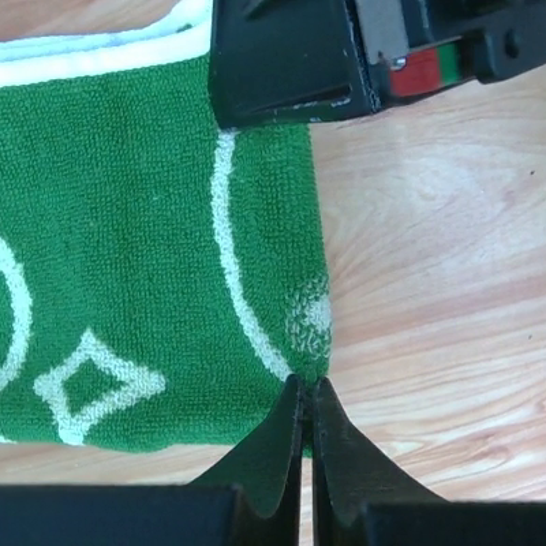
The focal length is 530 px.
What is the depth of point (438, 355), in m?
0.203
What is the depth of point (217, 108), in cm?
14.1
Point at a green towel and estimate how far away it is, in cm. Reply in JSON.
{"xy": [98, 272], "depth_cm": 16.9}
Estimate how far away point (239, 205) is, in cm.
16.4
